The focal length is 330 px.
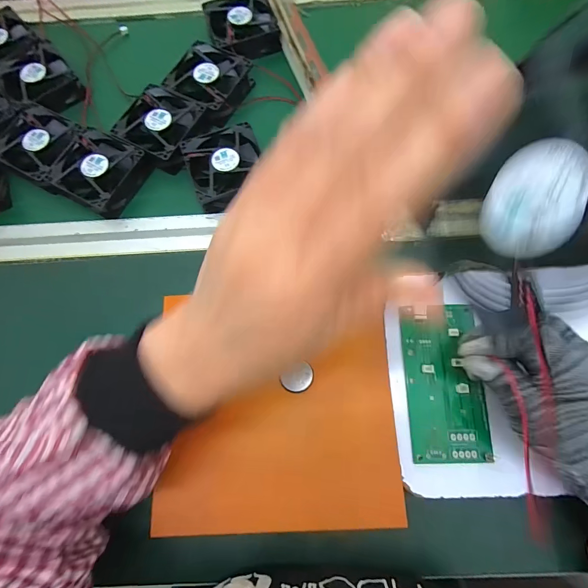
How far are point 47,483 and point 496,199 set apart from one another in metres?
0.25

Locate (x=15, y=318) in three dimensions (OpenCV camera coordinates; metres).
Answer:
(-0.401, 0.039, 0.475)

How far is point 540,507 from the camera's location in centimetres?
28.4

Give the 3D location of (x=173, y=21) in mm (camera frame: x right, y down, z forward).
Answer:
(-161, -360, 484)

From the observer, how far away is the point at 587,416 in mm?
205

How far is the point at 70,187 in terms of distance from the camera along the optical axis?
36.5cm

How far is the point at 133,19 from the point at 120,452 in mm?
548

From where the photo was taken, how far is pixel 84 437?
0.17m

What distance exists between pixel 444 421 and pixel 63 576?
0.28 m

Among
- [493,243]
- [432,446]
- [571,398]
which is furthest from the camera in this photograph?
[432,446]

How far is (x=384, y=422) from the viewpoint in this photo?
0.873 ft

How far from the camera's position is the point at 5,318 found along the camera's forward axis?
0.46m

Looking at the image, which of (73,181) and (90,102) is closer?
(73,181)

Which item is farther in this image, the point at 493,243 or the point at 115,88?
the point at 115,88

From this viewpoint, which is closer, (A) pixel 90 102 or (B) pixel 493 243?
(B) pixel 493 243

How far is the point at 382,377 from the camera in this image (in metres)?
0.28

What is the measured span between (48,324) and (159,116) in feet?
1.26

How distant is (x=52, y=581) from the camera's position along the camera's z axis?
173mm

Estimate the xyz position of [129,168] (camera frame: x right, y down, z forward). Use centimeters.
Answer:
(-17.6, -12.9, 36.9)

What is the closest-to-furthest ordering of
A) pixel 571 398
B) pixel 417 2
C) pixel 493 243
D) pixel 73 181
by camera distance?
pixel 493 243 < pixel 571 398 < pixel 73 181 < pixel 417 2

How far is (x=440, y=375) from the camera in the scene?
28.4 centimetres

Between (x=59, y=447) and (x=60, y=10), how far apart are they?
0.57 m

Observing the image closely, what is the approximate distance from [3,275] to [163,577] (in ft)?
1.40
